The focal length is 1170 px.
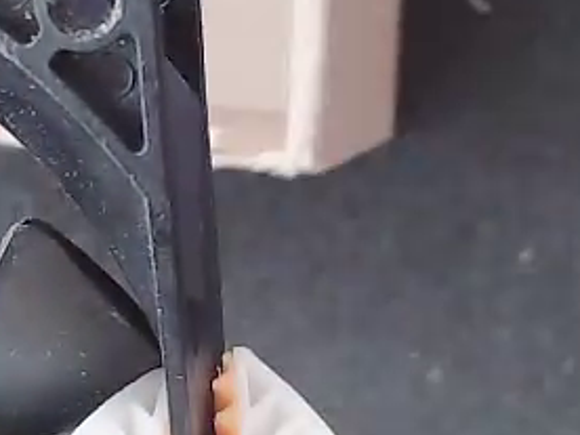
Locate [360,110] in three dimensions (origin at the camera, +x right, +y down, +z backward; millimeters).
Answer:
(17, -25, -274)

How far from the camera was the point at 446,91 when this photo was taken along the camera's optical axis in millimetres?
313

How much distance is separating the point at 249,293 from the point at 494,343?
0.240 ft

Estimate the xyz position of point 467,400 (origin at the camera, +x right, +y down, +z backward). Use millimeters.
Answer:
(51, 52, -323)

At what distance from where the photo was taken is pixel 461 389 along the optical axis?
0.32 m

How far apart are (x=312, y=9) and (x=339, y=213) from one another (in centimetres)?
10.5

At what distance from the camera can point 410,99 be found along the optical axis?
31.6 centimetres

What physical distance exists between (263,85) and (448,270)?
0.07 m

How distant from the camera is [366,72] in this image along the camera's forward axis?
0.917ft

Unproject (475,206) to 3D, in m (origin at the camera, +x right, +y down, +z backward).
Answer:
(0.051, -0.003, -0.315)

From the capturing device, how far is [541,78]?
12.04 inches

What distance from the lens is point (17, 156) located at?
1.151 feet

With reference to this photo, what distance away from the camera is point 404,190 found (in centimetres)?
32.0

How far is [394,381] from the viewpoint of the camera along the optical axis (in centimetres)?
32.8

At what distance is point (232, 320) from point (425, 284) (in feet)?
0.19

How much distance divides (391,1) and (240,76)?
0.05m

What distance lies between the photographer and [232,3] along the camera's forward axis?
12.89 inches
